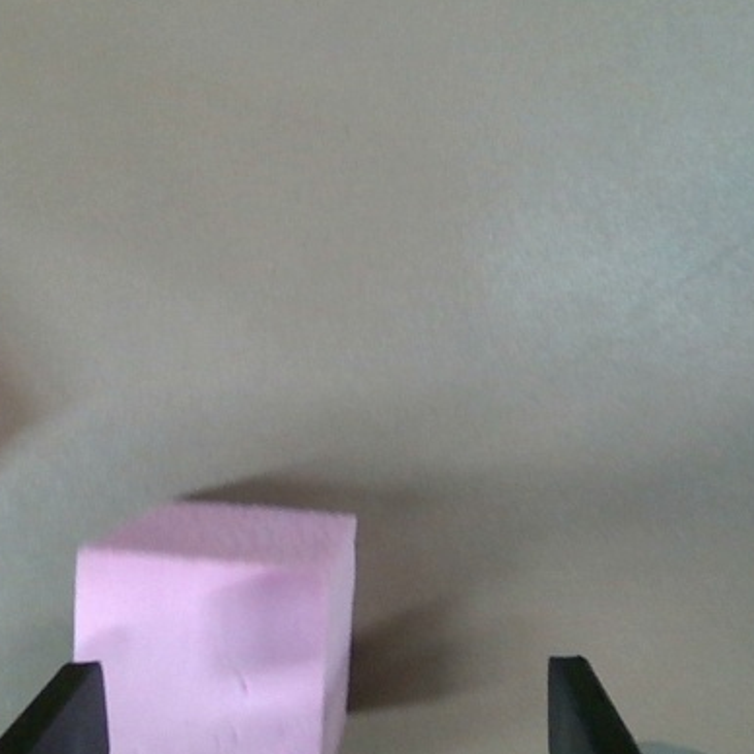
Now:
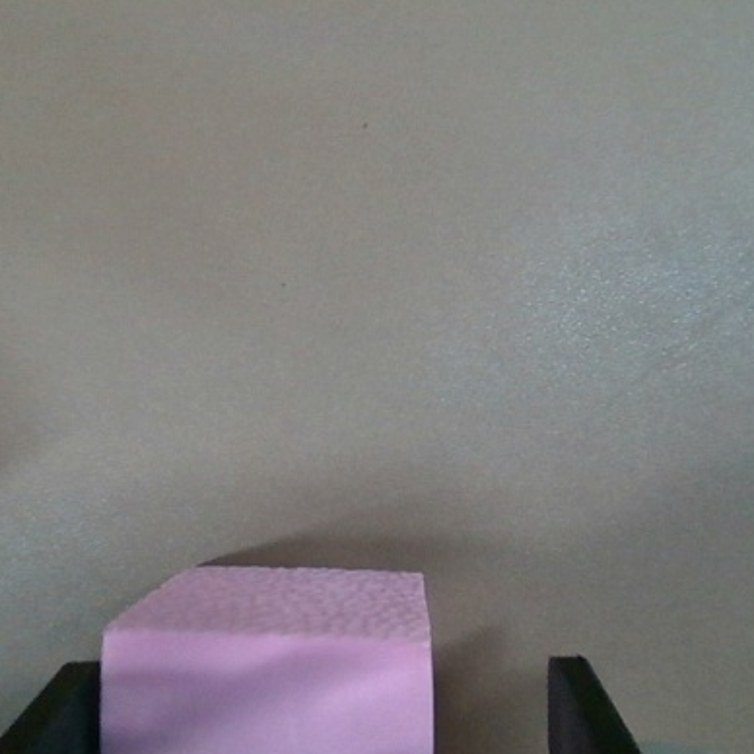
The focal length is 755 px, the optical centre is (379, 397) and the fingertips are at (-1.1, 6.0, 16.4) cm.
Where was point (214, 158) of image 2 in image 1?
[215, 157]
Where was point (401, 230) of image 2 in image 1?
[376, 223]
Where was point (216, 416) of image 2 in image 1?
[216, 381]
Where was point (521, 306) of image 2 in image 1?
[482, 291]
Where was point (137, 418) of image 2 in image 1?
[151, 382]
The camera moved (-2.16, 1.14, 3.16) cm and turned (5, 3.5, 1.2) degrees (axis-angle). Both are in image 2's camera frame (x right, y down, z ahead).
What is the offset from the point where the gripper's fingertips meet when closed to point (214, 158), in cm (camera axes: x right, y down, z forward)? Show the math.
Match in image 1: (215, 157)
Lens distortion: small
Corrected for the turn = (215, 157) rotated by (-5, -3.5, -1.2) degrees = (166, 229)
Parallax in y = 229 - 158 = 71 px
Pixels from centre = 229 - 397 = -168 px
Depth = (focal length · move down - pixels from centre · move ahead) / parallax = (755 · 1.14 - (-168) · 3.16) / 71 = (860.7 - (-530.88)) / 71 = 1391.58 / 71 = 19.6 cm
Right of the camera = (x - centre x) · depth / focal length = (214 - 379) · 19.6 / 755 = -4.3 cm
Down from the camera = (y - centre y) · depth / focal length = (158 - 397) · 19.6 / 755 = -6.2 cm
Offset = (right, down, depth) - fingertips = (-4.3, -6.2, 19.6) - (-1.1, 6.0, 16.4) = (-3.2, -12.2, 3.2) cm
Between the fingers? no
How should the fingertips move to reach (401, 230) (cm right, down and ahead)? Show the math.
Match in image 1: (376, 223)
Lens distortion: small
Corrected for the turn = (376, 223) rotated by (-5, -3.5, -1.2) degrees = (327, 291)
Parallax in x = 327 - 401 = -74 px
Pixels from centre = 327 - 379 = -52 px
Depth = (focal length · move right - pixels from centre · move ahead) / parallax = (755 · (-2.16) - (-52) · 3.16) / (-74) = (-1630.8 - (-164.32)) / (-74) = -1466.48 / (-74) = 19.8 cm
Right of the camera = (x - centre x) · depth / focal length = (401 - 379) · 19.8 / 755 = 0.6 cm
Down from the camera = (y - centre y) · depth / focal length = (230 - 397) · 19.8 / 755 = -4.4 cm
Offset = (right, down, depth) - fingertips = (0.6, -4.4, 19.8) - (-1.1, 6.0, 16.4) = (1.7, -10.4, 3.4) cm
Between the fingers? no
